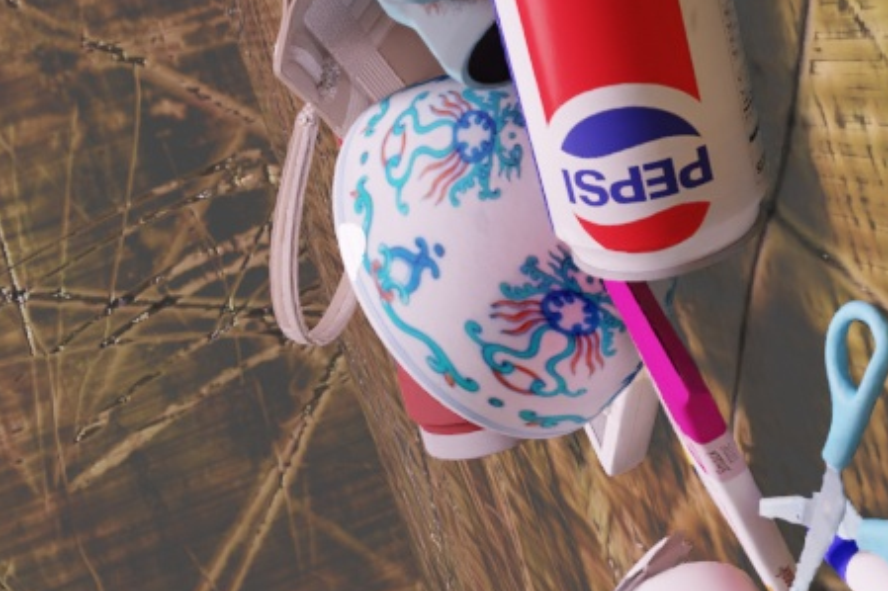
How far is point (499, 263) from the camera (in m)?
0.62
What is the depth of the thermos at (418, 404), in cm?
103.6
